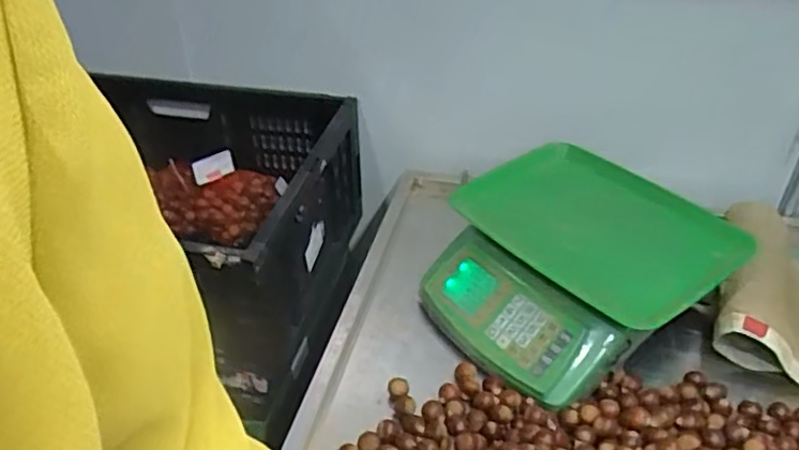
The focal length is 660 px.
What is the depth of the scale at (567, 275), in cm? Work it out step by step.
Edges: (466, 357), (668, 189)
Physical size ≈ 31.4 cm
Size in the image = sqrt((668 - 466)^2 + (357 - 189)^2) = 263 px
Distance from the camera = focal length * physical size / size in the image = 660 * 31.4 / 263 = 78.8 cm
